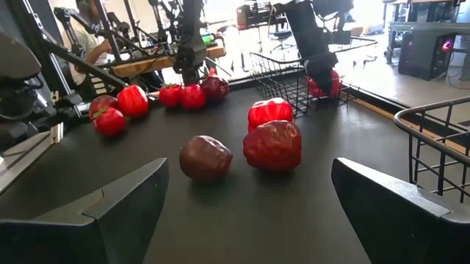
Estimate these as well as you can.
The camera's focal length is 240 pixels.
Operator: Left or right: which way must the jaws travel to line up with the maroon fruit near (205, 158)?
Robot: left
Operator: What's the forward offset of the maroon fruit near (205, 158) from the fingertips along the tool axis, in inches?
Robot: 8.3
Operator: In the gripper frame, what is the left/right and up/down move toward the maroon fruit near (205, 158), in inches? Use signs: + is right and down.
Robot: (-2.1, 3.9)
